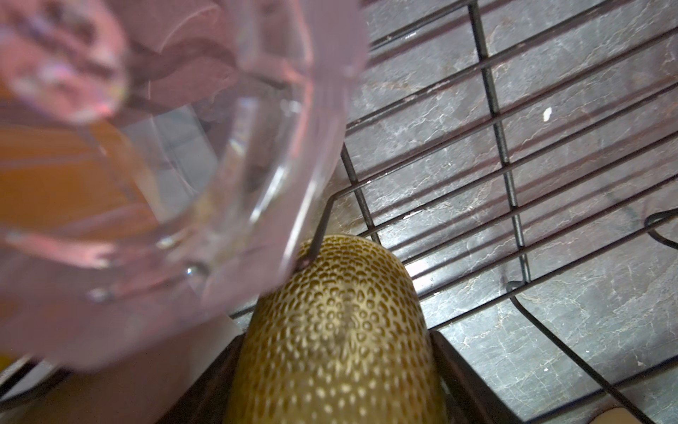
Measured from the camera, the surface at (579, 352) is 20.5 cm away.
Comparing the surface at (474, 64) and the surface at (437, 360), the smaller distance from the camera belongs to the surface at (437, 360).
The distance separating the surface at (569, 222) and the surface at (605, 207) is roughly 2.7 cm.
